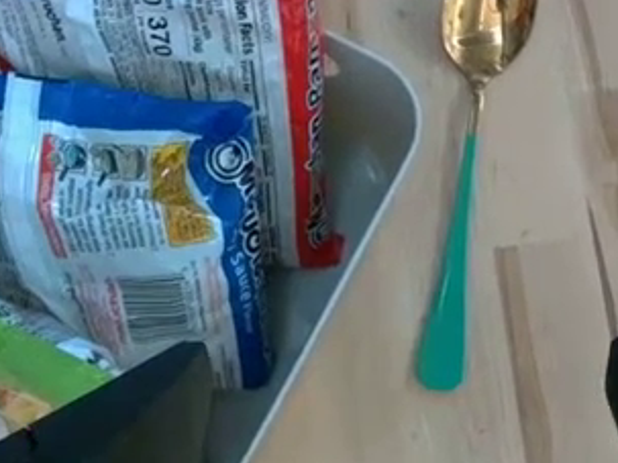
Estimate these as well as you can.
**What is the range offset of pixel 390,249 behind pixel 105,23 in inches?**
Pixel 390,249 sits 3.3 inches further back.

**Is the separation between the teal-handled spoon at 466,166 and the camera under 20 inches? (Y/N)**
Y

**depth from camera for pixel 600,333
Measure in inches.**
Looks like 10.7 inches.

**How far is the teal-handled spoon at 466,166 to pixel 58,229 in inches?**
About 6.7 inches.

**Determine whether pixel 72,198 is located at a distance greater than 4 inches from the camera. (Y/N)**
Y

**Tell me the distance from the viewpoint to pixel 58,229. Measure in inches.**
Close to 8.0 inches.

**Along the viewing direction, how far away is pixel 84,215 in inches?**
About 7.9 inches from the camera.

